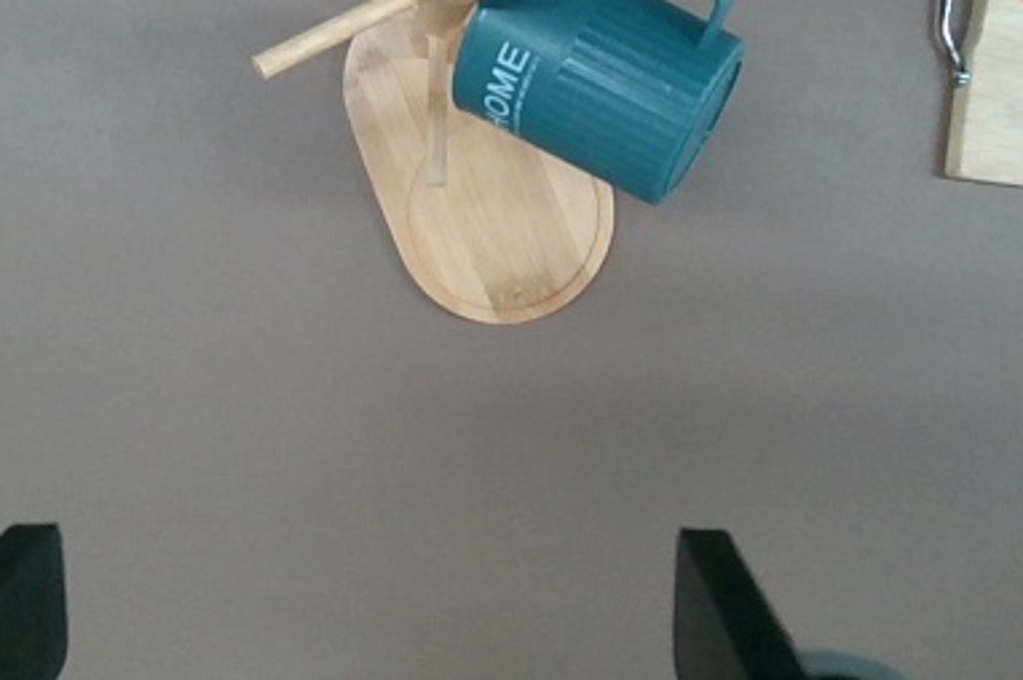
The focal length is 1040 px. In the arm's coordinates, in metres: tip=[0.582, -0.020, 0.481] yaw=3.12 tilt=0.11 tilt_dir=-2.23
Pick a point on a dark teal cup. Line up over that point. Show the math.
Dark teal cup: at (582, 65)
Going straight down, the gripper lands at: (368, 300)
Gap right in the picture: about 0.085 m
Gap up in the picture: about 0.113 m
Picture right, in the arm's axes = (cos(yaw), sin(yaw)) = (cos(3.12), sin(3.12)) = (-1.000, 0.022)
Picture up, in the arm's axes = (-sin(yaw), cos(yaw)) = (-0.022, -1.000)
Move = gap right * picture right + gap up * picture up = 0.085 * (-1.000, 0.022) + 0.113 * (-0.022, -1.000) = (-0.087, -0.111) m
Goal = tip + move = (0.582, -0.020) + (-0.087, -0.111) = (0.495, -0.131) m
Distance to move = sqrt((-0.087)^2 + (-0.111)^2) = 0.141 m
Lined up to begin with (within 0.02 m)? 0.141 >= 0.02, so no
